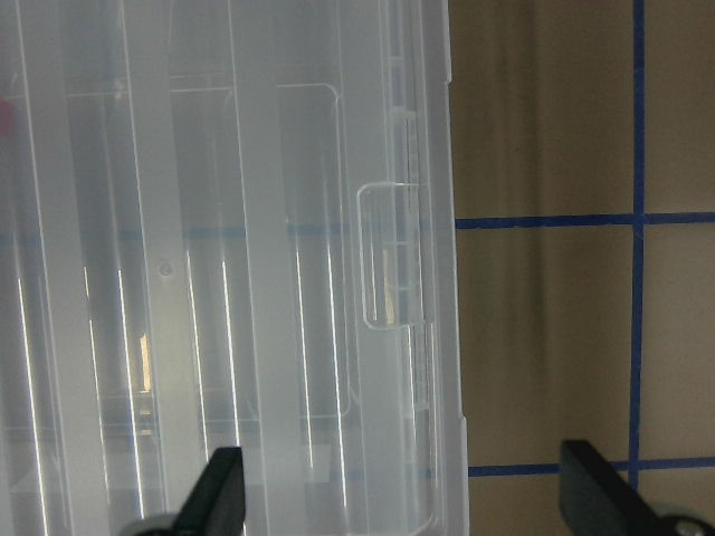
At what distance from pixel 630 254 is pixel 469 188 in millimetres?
162

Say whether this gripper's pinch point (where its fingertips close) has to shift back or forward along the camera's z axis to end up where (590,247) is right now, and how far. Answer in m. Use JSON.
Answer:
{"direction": "forward", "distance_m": 0.318}

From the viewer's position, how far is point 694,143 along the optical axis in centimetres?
47.1

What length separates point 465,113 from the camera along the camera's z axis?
0.465 meters

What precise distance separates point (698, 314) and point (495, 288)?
195 mm

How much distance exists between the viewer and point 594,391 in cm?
49.2

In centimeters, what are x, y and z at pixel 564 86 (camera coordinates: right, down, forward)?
(18.4, -16.4, 46.4)

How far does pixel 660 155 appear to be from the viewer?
1.545ft

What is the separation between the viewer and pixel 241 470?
145 millimetres

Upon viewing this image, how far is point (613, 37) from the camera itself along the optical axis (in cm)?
46.0

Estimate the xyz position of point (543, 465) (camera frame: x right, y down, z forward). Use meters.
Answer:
(0.178, 0.189, 0.500)

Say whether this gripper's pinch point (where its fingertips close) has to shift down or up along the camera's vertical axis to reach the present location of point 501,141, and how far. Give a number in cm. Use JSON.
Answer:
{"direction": "up", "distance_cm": 17.4}

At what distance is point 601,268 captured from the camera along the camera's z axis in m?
0.480

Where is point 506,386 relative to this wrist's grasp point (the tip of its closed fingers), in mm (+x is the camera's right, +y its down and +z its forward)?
(127, 53, 330)

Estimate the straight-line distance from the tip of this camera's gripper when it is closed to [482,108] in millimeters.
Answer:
378

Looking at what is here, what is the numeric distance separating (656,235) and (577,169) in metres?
0.097

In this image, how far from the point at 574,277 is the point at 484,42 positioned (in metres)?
0.227

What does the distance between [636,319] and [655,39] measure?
0.254m

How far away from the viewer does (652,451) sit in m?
0.499

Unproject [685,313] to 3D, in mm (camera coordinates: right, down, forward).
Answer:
(306, 41, 485)

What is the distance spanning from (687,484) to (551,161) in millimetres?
343

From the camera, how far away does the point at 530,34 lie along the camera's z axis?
45.9 cm
